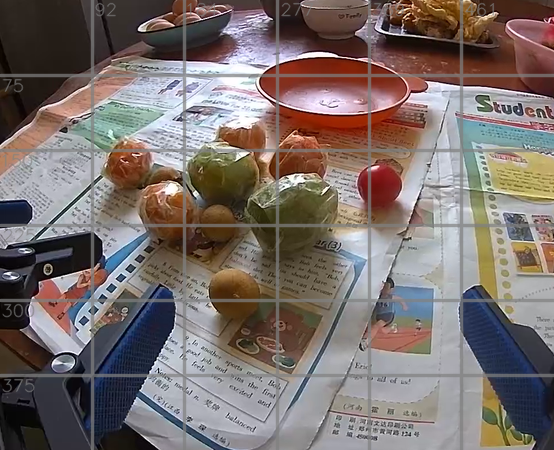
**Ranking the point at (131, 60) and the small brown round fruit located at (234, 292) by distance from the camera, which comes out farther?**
the point at (131, 60)

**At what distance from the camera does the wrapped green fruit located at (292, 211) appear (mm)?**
~187 mm

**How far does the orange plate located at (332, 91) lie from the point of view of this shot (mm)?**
~356 mm

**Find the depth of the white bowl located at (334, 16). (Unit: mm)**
~459 mm

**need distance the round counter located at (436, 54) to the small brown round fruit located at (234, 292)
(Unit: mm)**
~455 mm

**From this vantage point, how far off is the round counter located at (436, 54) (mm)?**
~432 mm

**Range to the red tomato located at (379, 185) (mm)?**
~219 mm

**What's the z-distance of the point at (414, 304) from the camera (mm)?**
~178 mm

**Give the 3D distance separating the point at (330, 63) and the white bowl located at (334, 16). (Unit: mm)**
~157 mm

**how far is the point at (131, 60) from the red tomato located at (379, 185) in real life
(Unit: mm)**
~500 mm

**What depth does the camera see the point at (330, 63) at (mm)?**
~369 mm

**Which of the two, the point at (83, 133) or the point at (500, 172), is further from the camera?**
the point at (83, 133)

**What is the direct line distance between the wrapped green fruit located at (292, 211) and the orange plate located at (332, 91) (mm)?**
~223 mm

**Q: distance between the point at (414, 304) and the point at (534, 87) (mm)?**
~350 mm

